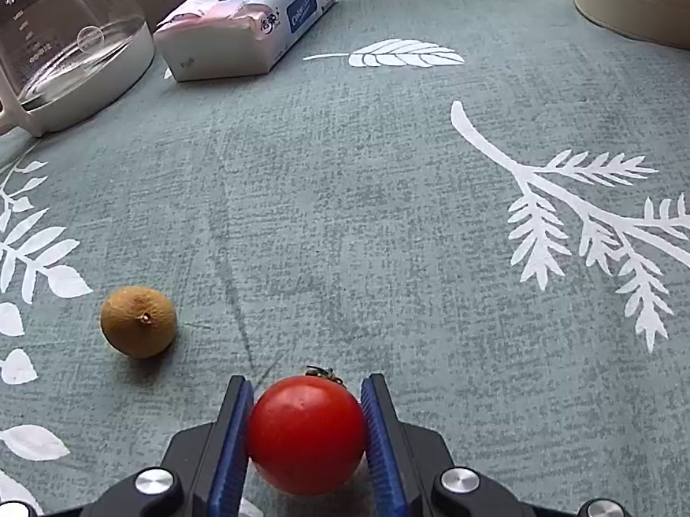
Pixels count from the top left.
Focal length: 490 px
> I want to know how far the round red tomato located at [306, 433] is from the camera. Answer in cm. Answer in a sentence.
The camera is separated from the round red tomato located at [306, 433] by 10.4 cm.
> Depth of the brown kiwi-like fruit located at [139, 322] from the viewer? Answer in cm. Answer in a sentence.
The brown kiwi-like fruit located at [139, 322] sits 16.2 cm from the camera.
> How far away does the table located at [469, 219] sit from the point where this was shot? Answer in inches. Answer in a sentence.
The range from the camera to the table located at [469, 219] is 6.6 in.
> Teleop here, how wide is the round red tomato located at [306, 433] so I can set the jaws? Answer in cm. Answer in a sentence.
The real-world width of the round red tomato located at [306, 433] is close to 2.9 cm.
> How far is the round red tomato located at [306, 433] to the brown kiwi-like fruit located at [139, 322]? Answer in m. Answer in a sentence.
From the round red tomato located at [306, 433] to the brown kiwi-like fruit located at [139, 322] it is 0.085 m.
